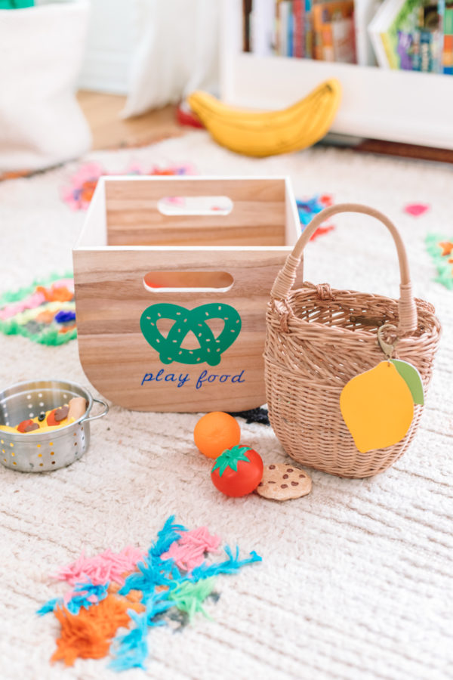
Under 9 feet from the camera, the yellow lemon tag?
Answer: yes
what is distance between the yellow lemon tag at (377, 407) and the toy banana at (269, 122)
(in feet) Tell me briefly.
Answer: I get 4.0 feet.
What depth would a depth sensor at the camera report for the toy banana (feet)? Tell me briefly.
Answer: 7.3 feet, roughly.
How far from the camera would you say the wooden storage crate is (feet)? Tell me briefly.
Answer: 4.2 feet from the camera.
